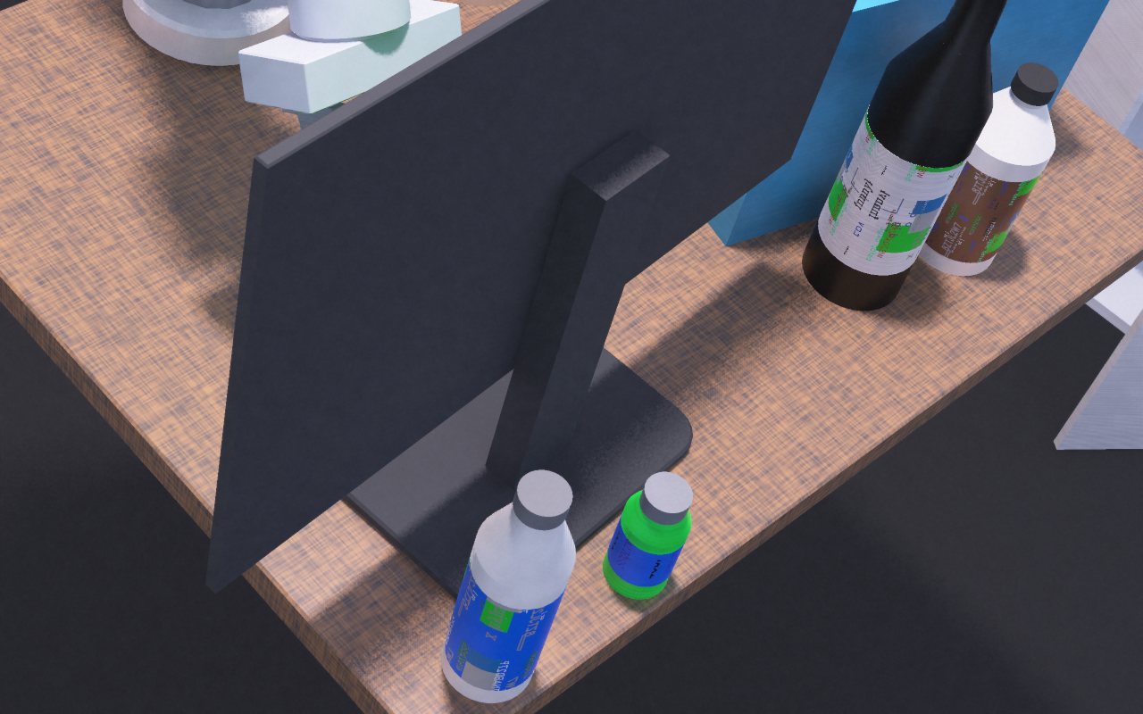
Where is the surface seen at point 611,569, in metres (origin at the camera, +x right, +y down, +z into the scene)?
(0.025, 0.133, 1.195)

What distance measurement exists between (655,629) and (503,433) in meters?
1.108

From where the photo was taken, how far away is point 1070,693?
2325mm

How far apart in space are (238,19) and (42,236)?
23.4cm

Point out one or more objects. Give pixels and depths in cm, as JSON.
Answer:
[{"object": "bottle", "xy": [996, 176], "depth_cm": 136.2}]

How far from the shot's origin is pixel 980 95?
1253mm

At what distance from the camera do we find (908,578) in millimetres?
2383

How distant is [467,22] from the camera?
1506 mm

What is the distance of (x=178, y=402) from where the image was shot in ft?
4.010

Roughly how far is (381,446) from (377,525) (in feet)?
0.432

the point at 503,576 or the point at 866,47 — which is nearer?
the point at 503,576

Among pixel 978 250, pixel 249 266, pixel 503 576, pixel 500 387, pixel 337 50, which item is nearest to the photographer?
pixel 249 266

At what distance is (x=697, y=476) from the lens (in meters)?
1.271

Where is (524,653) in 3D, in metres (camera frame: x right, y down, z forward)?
(-0.027, 0.169, 1.095)

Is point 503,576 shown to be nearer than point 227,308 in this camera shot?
Yes

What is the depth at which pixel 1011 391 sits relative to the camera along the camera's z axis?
103.13 inches

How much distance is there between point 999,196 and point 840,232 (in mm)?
122

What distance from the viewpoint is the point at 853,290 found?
1.381m
